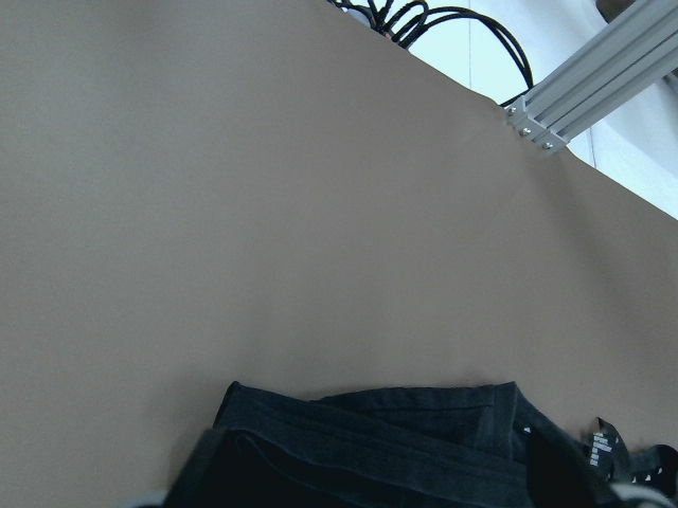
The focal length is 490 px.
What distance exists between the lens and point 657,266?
1.734 feet

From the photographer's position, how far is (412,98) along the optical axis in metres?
0.447

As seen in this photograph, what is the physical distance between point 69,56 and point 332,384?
25.9 cm

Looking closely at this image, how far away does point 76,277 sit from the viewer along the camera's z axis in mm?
256

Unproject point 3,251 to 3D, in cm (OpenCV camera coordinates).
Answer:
(-16.7, -0.3, 24.5)

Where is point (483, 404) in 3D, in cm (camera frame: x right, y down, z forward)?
(9.7, 10.0, 33.1)

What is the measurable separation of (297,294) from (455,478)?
5.79 inches

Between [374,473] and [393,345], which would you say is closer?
[374,473]

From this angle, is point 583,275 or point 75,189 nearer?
point 75,189

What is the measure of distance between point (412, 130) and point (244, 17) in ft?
0.542

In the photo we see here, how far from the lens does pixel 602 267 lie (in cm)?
48.1

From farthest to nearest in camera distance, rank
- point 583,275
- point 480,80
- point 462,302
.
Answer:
1. point 480,80
2. point 583,275
3. point 462,302

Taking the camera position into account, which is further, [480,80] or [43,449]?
[480,80]

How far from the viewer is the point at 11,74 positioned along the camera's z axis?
0.925 feet

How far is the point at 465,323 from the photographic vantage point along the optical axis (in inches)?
14.38

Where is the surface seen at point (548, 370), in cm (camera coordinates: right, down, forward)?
(16.3, 9.0, 38.6)

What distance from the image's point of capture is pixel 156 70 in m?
0.329

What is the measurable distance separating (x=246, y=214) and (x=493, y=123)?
0.294 m

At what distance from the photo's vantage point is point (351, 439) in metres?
0.278

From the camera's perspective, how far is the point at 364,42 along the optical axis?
0.446 meters

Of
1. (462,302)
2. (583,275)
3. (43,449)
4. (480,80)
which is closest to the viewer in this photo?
(43,449)

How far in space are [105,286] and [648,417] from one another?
0.438 m

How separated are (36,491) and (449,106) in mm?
425
